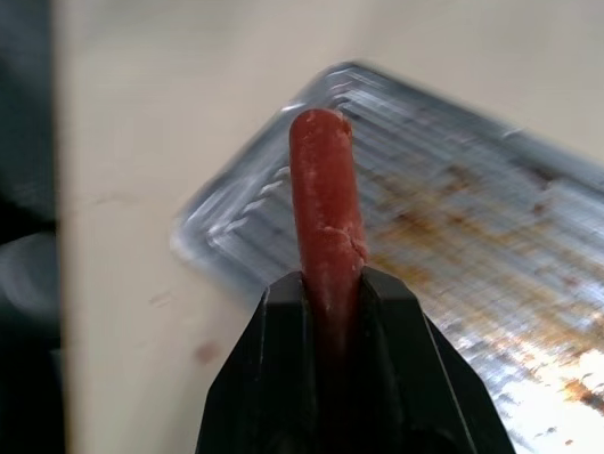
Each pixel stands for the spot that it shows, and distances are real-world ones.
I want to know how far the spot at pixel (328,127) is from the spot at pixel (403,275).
Taking depth into account, the spot at pixel (328,127) and the spot at pixel (403,275) are 10.5 centimeters apart.

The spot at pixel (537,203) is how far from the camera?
The spot at pixel (537,203) has a depth from the camera of 19.1 centimeters.

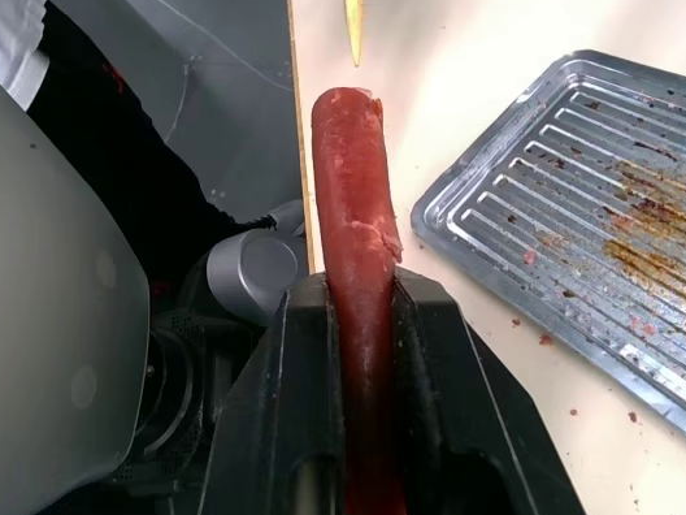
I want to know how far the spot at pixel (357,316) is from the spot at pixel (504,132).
Taking depth into account, the spot at pixel (357,316) and the spot at pixel (504,132) are 20.4 centimeters apart.

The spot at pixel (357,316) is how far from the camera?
The spot at pixel (357,316) has a depth from the camera of 8.4 centimeters.

